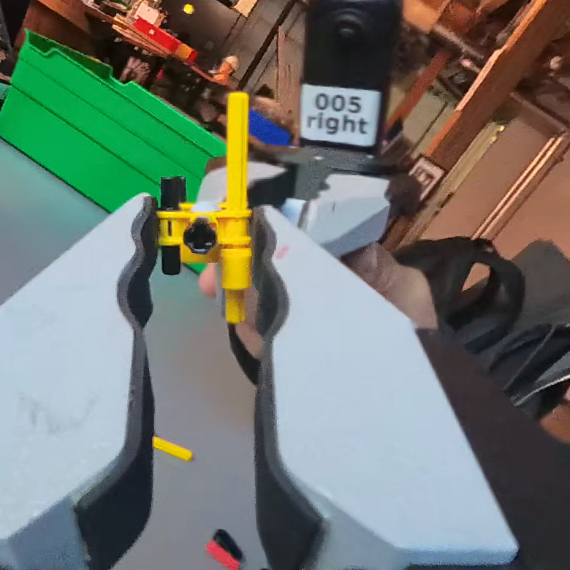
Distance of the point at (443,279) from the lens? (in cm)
129.1 cm
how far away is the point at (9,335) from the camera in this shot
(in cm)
8.7 cm
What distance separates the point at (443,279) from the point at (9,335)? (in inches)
49.5 in
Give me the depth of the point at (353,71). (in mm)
293 mm
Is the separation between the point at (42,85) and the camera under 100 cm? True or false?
true
